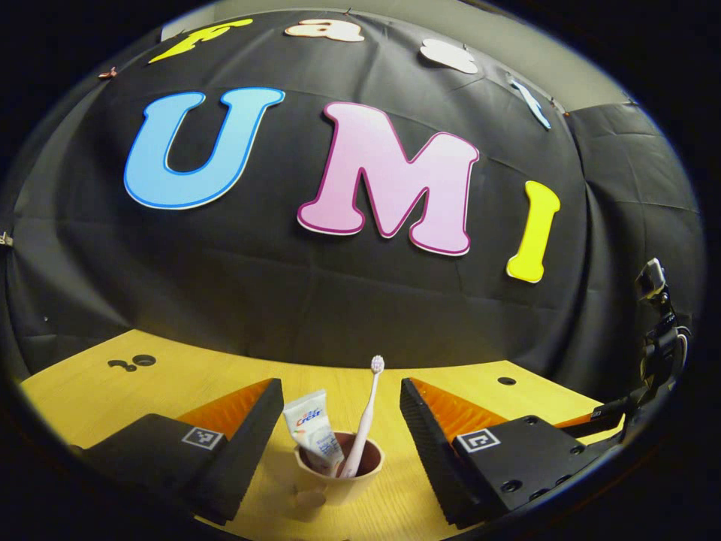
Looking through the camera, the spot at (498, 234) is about 493 millimeters away.
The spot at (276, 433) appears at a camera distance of 241 millimeters.
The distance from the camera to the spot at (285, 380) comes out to 399 millimeters.
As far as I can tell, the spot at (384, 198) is 418 millimeters from the camera.
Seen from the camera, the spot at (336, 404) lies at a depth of 347 millimeters.
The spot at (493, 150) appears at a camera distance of 452 millimeters.
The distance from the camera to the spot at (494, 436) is 60 millimeters.
